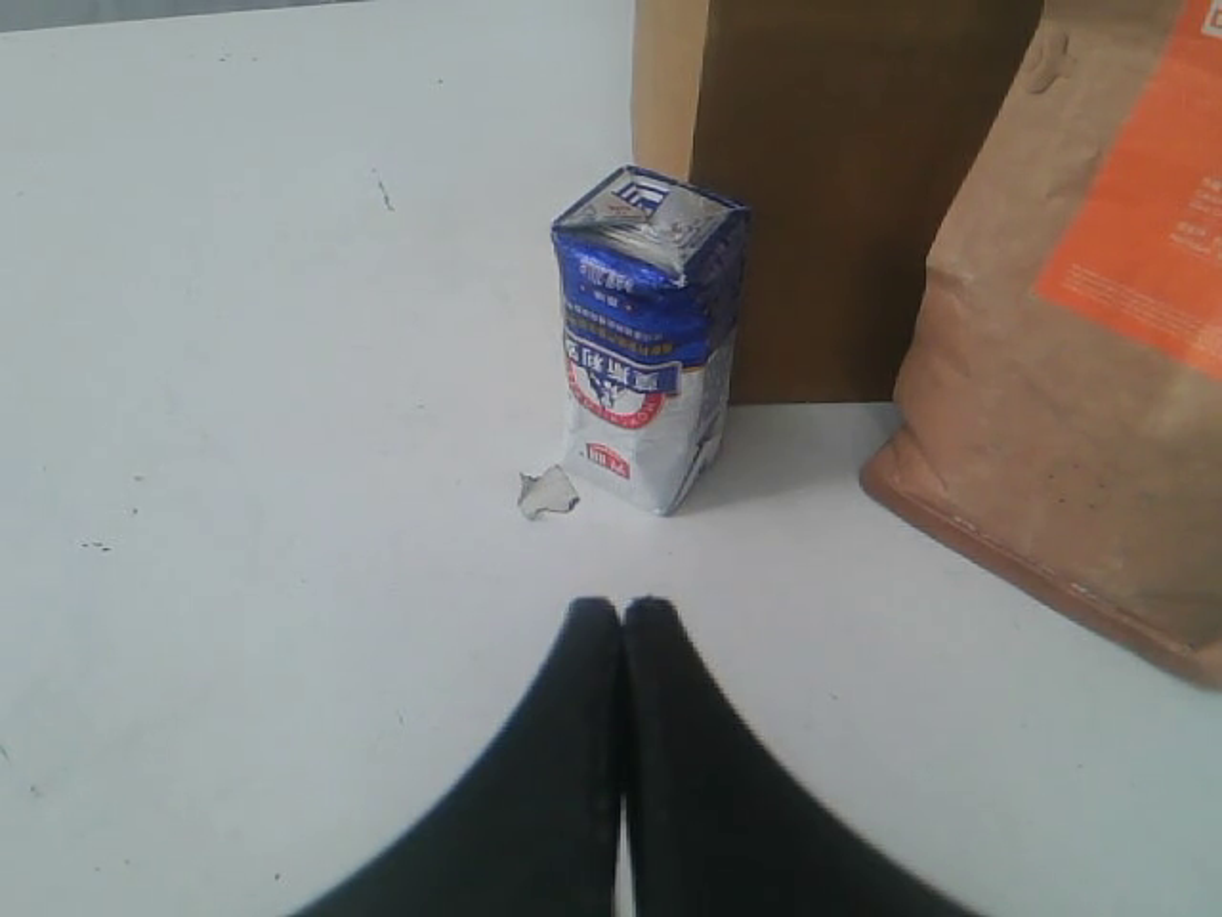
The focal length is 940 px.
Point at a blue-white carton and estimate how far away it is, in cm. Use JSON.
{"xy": [646, 335], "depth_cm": 26.2}
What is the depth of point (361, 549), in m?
0.302
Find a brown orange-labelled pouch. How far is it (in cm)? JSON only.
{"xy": [1089, 306], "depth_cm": 24.7}
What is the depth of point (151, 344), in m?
0.376
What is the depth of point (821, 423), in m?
0.355
